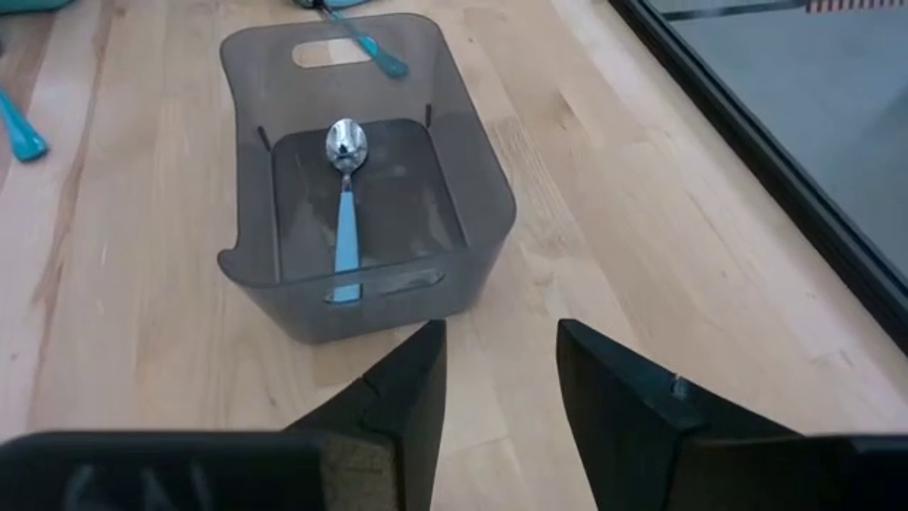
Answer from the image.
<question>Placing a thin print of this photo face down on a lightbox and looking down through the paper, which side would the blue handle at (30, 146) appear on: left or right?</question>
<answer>right</answer>
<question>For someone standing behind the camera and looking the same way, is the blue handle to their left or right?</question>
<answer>left</answer>
